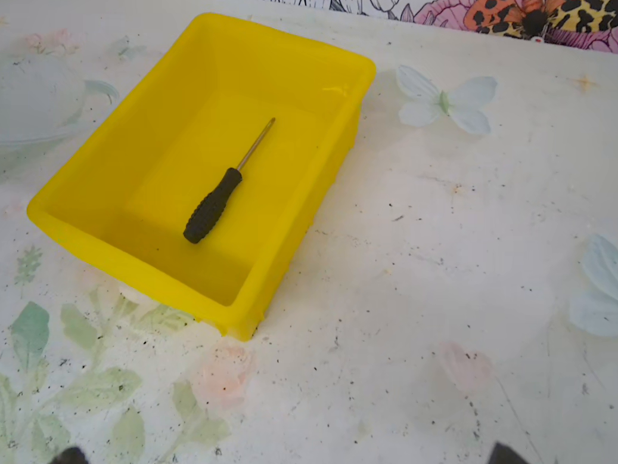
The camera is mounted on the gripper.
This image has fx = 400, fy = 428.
Q1. How far does the hand have to reach forward to get level with the small slim screwdriver near 210,207 in centimeters? Return JSON.
A1. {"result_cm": 25.0}

Q2. If the end effector should aim straight at the bright yellow rectangular plastic bin near 238,73, what in-plane move is needed in centimeters? Return JSON. Use signs: + is left and up.
A2. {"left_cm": 4.3, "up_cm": 4.2}

Q3. How far left/right must the TCP travel to sit in line with the small slim screwdriver near 210,207 in centimeters? Return JSON. Positive means left.
A3. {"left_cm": 6.0}

Q4. How far ahead of the fingertips, along the gripper's axis, is the bright yellow rectangular plastic bin near 238,73 in centimeters? Return JSON.
A4. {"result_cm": 36.1}

